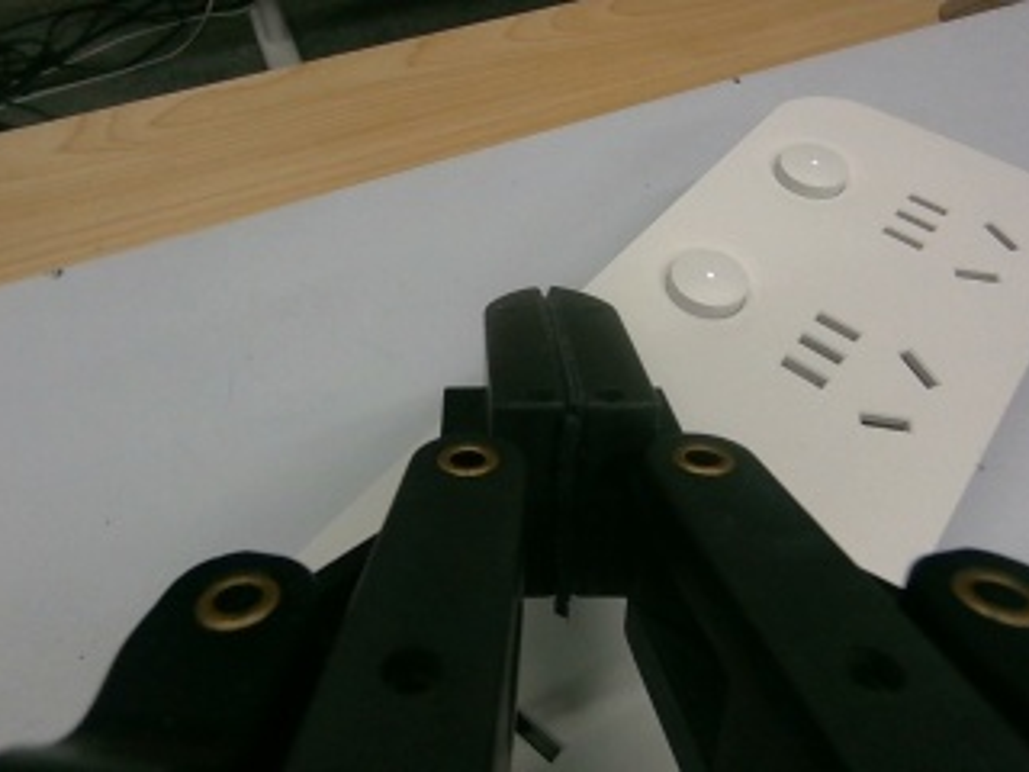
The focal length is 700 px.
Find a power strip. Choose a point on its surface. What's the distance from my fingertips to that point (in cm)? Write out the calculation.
Where the fingertips would meet: pixel (529, 356), depth ≈ 10.8 cm
Power strip: pixel (863, 339), depth ≈ 11.9 cm
Forward = object depth − fingertip depth = 11.9 − 10.8 = 1.1 cm
Right of the fingertips ≈ 5.8 cm
Down from the fingertips ≈ -0.3 cm
Distance = √(forward² + right² + down²) = √(1.1² + 5.8² + (-0.3)²) = 5.9 cm
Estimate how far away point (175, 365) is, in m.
0.15
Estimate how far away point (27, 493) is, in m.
0.13
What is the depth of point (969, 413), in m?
0.11
